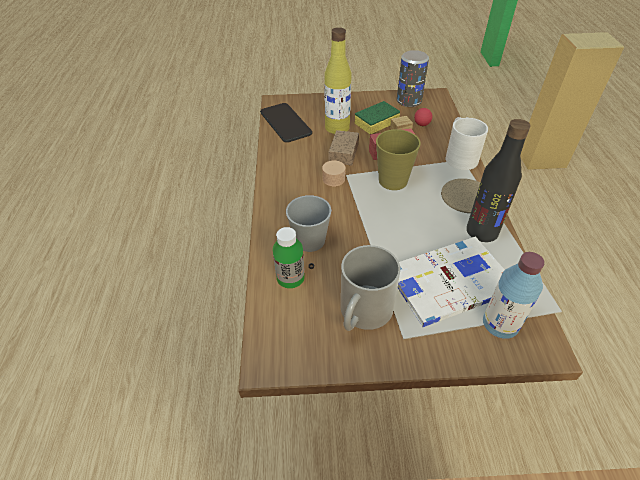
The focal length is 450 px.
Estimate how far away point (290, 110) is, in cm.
114.2
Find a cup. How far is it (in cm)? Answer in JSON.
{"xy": [309, 215], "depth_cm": 83.9}
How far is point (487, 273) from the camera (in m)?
0.77
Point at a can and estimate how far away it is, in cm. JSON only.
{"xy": [412, 78], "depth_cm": 109.7}
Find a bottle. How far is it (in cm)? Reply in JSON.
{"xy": [337, 85], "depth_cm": 99.1}
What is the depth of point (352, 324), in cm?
68.1
